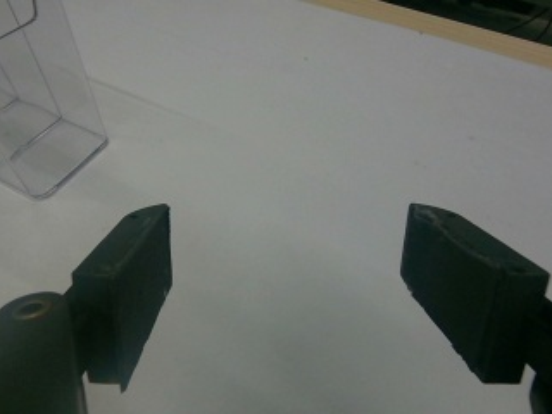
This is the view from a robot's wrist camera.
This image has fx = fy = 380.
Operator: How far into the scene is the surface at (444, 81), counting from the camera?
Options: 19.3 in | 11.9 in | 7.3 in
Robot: 11.9 in
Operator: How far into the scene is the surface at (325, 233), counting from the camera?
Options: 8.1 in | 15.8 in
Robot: 8.1 in
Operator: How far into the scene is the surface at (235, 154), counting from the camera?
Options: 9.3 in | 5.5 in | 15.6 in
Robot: 9.3 in
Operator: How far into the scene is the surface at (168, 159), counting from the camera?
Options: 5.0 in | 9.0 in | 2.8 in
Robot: 9.0 in
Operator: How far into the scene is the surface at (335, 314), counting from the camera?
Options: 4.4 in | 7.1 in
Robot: 7.1 in
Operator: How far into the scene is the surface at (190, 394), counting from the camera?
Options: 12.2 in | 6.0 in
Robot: 6.0 in
